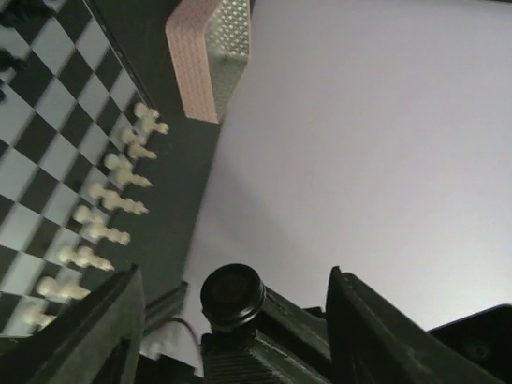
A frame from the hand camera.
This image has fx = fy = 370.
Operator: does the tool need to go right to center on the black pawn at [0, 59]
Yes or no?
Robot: no
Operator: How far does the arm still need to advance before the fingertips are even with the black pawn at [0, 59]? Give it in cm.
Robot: 15.6
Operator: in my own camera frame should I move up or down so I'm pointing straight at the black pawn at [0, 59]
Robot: up
